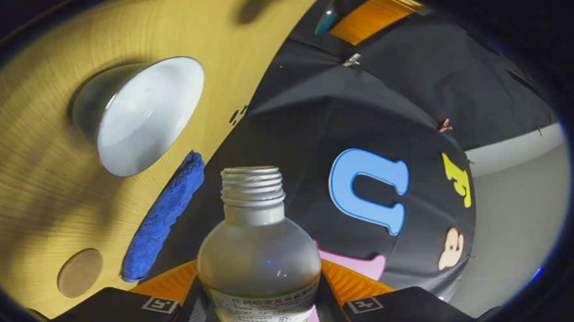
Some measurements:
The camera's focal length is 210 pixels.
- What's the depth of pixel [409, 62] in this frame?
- It's about 49.6 cm away.
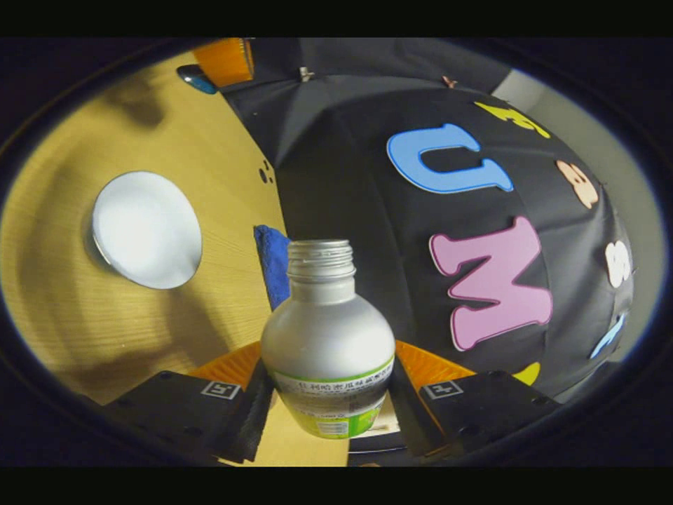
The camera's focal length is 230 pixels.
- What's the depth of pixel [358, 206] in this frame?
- It's about 54.0 cm away.
